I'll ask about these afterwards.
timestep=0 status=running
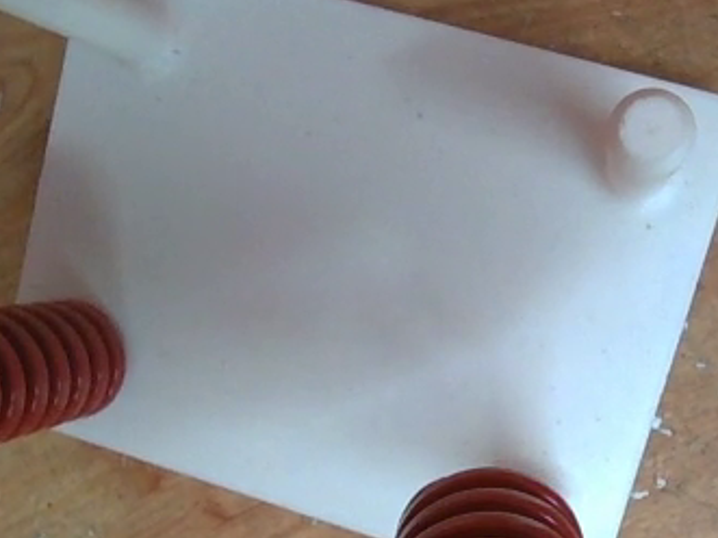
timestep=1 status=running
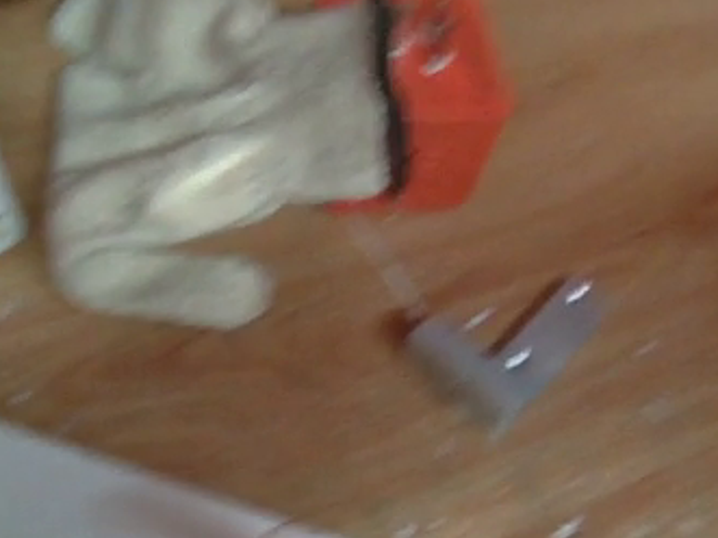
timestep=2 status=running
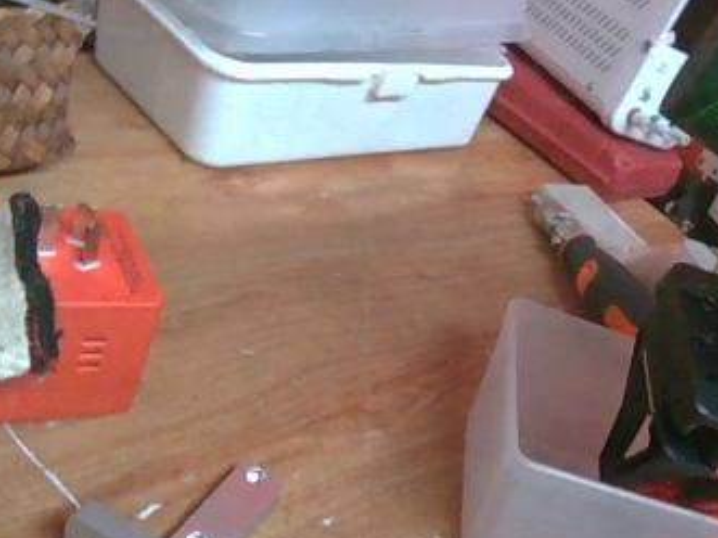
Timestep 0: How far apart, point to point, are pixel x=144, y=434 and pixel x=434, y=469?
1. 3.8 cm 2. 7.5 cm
2.
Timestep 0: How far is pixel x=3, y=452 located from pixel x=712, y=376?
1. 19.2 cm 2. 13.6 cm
1.
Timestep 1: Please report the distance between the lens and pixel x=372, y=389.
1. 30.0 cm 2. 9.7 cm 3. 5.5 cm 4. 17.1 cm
1.
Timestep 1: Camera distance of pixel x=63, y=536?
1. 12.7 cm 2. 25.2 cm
2.
